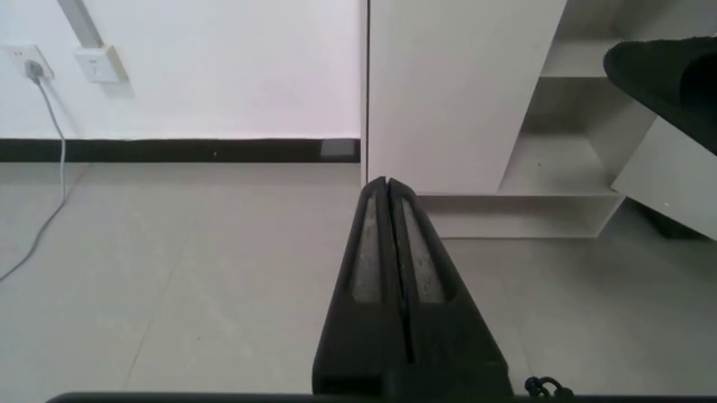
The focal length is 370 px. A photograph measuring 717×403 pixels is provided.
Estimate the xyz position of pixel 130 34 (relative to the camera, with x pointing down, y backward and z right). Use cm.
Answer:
(-37.3, -77.6, -47.9)

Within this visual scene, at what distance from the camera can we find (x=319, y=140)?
0.951m

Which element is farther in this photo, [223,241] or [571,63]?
[223,241]

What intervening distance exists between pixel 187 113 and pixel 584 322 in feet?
3.231

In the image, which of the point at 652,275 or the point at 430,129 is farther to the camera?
the point at 652,275

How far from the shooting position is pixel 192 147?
3.141 feet

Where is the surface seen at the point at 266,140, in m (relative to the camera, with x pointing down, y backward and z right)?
(-0.175, -0.948, -0.229)

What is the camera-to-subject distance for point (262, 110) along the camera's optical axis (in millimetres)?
897

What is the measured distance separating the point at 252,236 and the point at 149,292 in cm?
22.7

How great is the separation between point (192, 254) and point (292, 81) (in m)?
0.450

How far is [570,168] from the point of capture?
2.470ft

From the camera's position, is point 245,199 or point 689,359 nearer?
point 689,359

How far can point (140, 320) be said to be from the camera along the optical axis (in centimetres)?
67.8

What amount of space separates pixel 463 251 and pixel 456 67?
0.410 metres

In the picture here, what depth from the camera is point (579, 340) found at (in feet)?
2.162

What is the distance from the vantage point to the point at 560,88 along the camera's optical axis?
832 mm

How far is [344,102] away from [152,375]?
679 mm

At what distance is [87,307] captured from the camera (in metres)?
0.698

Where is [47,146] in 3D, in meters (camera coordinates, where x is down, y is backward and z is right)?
(-0.165, -0.961, -0.811)

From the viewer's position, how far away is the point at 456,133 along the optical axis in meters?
0.614

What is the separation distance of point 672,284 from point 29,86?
4.889ft
